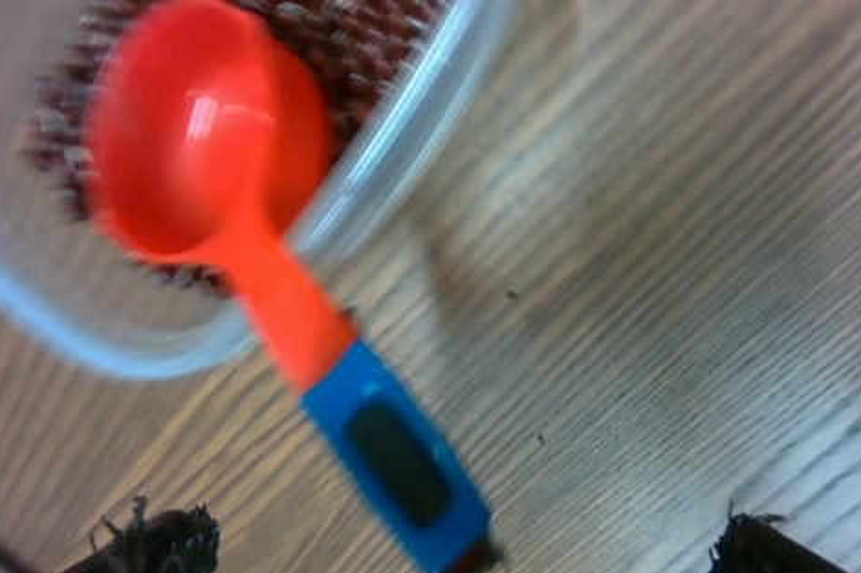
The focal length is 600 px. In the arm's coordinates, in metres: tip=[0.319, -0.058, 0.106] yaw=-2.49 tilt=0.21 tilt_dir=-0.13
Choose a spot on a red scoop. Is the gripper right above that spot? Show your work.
Red scoop: at (207, 112)
Going straight down, the gripper lands at: (521, 332)
Error right in the image: about -0.084 m
Error up in the image: about 0.071 m
Image right, in the arm's axes = (cos(yaw), sin(yaw)) = (cos(-2.49), sin(-2.49)) = (-0.795, -0.606)
Image up, in the arm's axes = (-sin(yaw), cos(yaw)) = (0.606, -0.795)
Move = error right * image right + error up * image up = -0.084 * (-0.795, -0.606) + 0.071 * (0.606, -0.795) = (0.110, -0.006) m
Target = tip + move = (0.319, -0.058) + (0.110, -0.006) = (0.429, -0.064) m
Distance to move = sqrt(0.110^2 + (-0.006)^2) = 0.110 m
Lined up (within 0.02 m)? 0.110 >= 0.02, so no
